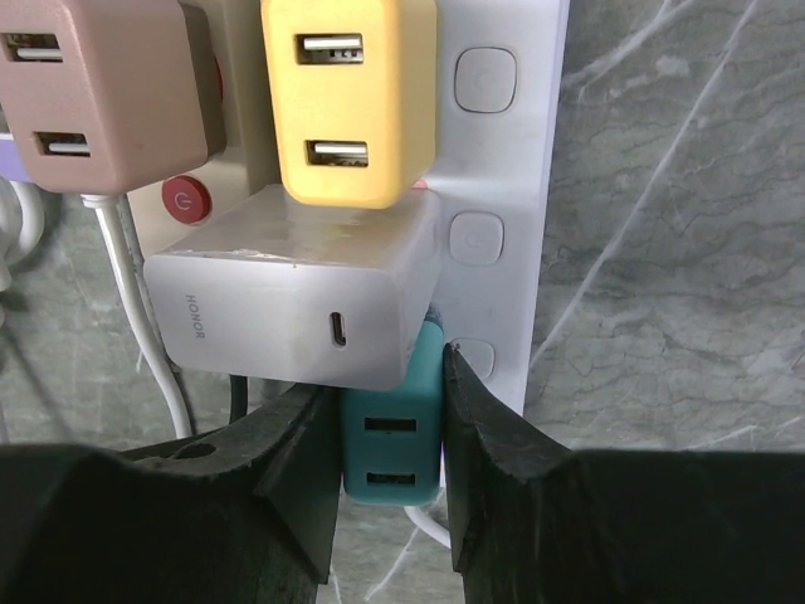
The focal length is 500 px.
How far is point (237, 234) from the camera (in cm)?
10.7
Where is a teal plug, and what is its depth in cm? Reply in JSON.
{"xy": [384, 483], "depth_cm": 4.3}
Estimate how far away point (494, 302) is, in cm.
15.0
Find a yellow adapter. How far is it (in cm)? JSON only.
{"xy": [350, 62], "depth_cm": 8.8}
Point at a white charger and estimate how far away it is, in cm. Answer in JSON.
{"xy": [286, 290], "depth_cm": 9.6}
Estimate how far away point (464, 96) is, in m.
0.125
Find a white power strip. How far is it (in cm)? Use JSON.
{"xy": [501, 47], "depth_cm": 12.0}
